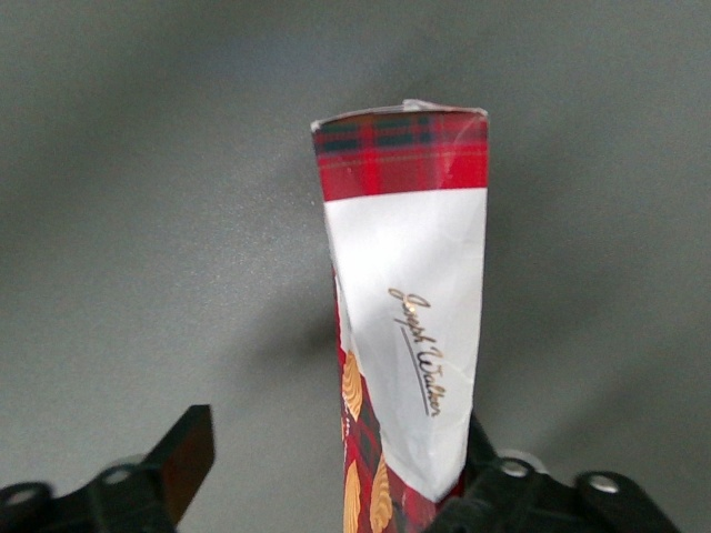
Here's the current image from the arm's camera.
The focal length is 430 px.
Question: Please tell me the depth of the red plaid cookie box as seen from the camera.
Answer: About 9.6 centimeters.

